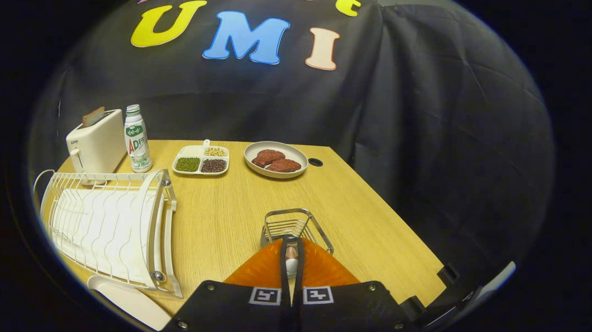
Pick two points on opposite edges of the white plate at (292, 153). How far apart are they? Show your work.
Real size ≈ 21.4 cm
Edge pixels: (245, 152), (306, 167)
Size in the image = √((306 - 245)² + (167 - 152)²) = 63 px
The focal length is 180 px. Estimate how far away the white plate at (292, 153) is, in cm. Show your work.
Depth = focal length × real size / size in the image = 180 × 21.4 / 63 = 61.1 cm
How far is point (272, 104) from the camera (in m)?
0.748
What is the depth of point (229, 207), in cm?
38.2
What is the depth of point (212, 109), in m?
0.656
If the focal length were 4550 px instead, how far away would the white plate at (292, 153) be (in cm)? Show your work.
Depth = focal length × real size / size in the image = 4550 × 21.4 / 63 = 1545.6 cm
